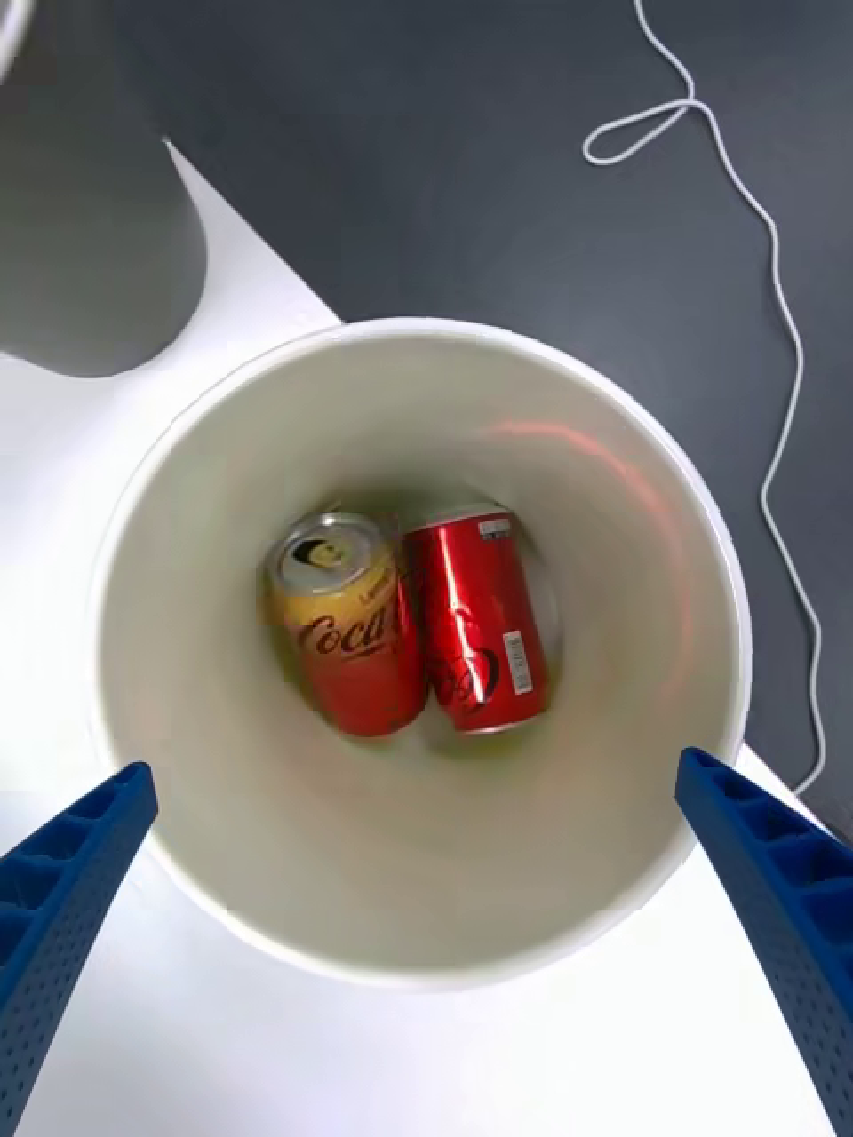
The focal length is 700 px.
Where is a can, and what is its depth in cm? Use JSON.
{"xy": [345, 622], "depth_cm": 31.3}
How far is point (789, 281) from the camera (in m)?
1.11
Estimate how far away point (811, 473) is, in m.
1.11
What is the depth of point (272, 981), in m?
0.44
